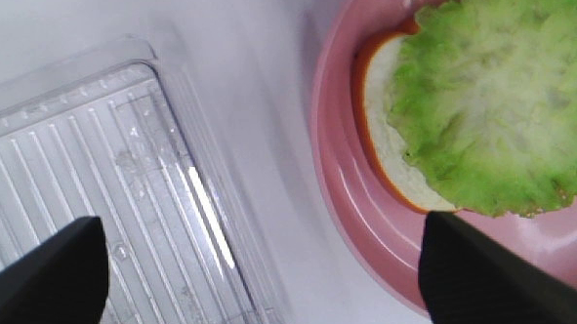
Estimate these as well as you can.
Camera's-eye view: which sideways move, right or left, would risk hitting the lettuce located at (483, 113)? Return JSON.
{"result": "right"}
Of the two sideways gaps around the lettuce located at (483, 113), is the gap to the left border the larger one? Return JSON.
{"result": "yes"}
